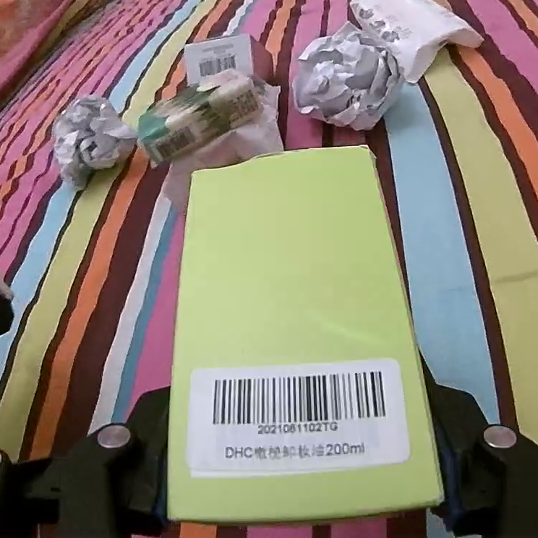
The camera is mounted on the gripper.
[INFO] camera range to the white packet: 0.31 m
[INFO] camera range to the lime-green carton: 0.09 m
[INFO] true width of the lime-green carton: 0.05 m
